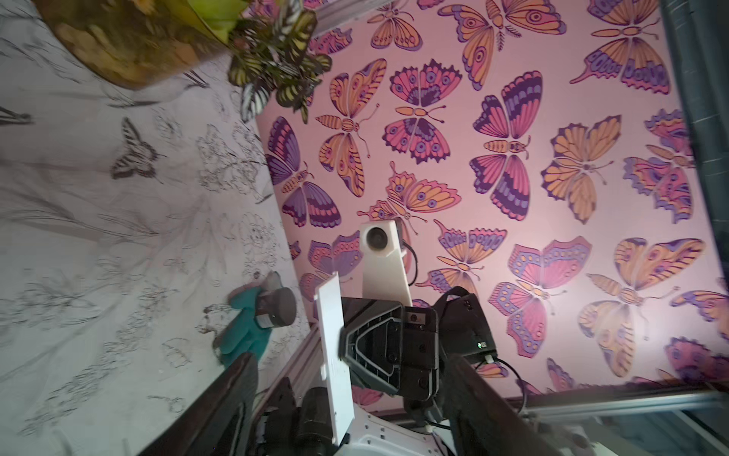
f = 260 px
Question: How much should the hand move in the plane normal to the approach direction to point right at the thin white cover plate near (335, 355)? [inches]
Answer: left by 0.4 inches and down by 2.2 inches

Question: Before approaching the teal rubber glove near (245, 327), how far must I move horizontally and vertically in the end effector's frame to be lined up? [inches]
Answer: left by 7.1 inches and down by 10.0 inches

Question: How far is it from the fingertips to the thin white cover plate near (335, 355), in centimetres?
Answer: 7.4 centimetres

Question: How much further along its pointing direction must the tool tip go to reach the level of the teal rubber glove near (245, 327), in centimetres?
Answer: 25.1 centimetres

